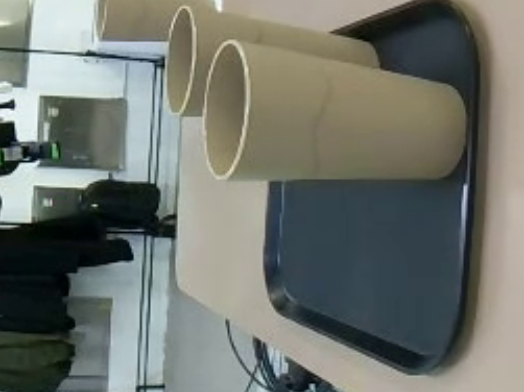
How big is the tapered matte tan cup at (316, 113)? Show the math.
Real size ≈ 17.2 cm
Edges: (204, 108), (465, 120)
Apparent size = √((465 - 204)² + (120 - 108)²) = 261 px
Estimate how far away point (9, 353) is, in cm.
396.1
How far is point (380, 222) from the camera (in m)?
0.579
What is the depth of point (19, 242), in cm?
390.4
